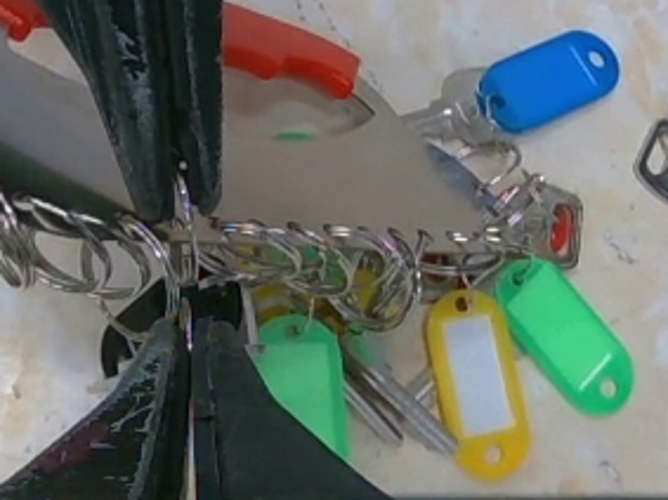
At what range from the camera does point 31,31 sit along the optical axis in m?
0.182

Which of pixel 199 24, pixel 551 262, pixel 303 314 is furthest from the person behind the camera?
pixel 551 262

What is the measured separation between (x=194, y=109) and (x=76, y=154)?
0.117 ft

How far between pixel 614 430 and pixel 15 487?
21.0 cm

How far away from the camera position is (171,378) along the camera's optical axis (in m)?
0.115

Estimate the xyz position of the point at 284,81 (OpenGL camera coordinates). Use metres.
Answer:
(-0.012, 0.040, -0.219)

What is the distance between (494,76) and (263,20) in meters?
0.072

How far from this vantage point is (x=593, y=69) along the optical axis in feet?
0.912

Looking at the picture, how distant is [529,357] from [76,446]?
184 mm

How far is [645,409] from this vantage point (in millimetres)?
266

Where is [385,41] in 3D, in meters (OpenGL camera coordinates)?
(0.014, 0.060, -0.267)

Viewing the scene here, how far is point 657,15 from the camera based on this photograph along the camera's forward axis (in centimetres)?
29.8

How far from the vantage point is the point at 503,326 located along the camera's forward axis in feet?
0.830

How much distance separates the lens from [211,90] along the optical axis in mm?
139

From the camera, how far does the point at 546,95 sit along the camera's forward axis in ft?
0.885

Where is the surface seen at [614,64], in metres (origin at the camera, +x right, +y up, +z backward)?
(0.082, 0.055, -0.283)

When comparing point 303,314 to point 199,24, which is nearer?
point 199,24

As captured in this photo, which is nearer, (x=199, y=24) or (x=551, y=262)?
(x=199, y=24)

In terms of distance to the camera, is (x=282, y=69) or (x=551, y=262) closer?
(x=282, y=69)

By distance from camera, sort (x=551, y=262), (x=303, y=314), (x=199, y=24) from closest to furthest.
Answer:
(x=199, y=24), (x=303, y=314), (x=551, y=262)

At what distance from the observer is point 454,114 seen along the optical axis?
266mm

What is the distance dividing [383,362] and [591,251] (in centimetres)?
7.1

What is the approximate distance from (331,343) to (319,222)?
0.146ft
